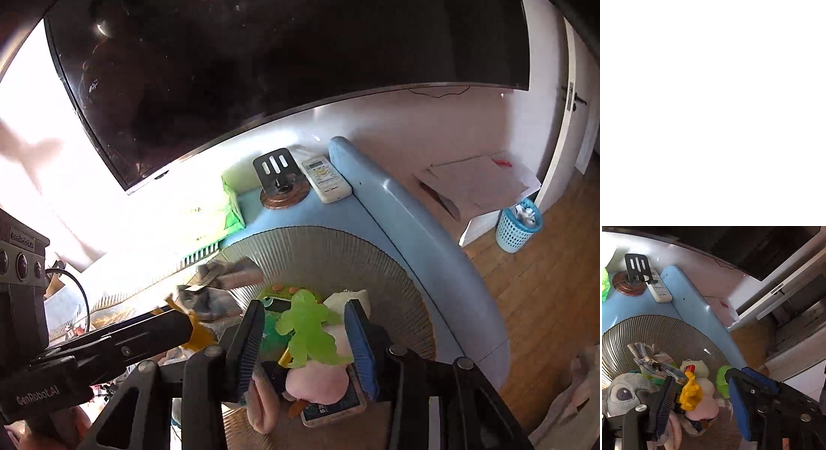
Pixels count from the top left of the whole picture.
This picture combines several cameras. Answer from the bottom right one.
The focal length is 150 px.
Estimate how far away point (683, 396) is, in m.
0.20
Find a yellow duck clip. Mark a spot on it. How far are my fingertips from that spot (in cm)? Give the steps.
Where the fingertips would meet: pixel (700, 382), depth ≈ 13.1 cm
Yellow duck clip: pixel (691, 394), depth ≈ 20.0 cm
Forward = object depth − fingertip depth = 20.0 − 13.1 = 6.9 cm
Right of the fingertips ≈ -1.4 cm
Down from the fingertips ≈ 3.7 cm
Total distance = √(forward² + right² + down²) = √(6.9² + (-1.4)² + 3.7²) = 8.0 cm
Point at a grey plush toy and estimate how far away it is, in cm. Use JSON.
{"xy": [623, 394], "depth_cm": 13.5}
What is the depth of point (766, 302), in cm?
157.6
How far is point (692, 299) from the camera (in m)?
0.36
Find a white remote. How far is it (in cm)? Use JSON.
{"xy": [660, 290], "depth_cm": 37.3}
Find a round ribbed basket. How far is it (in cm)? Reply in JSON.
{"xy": [625, 338], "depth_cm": 19.7}
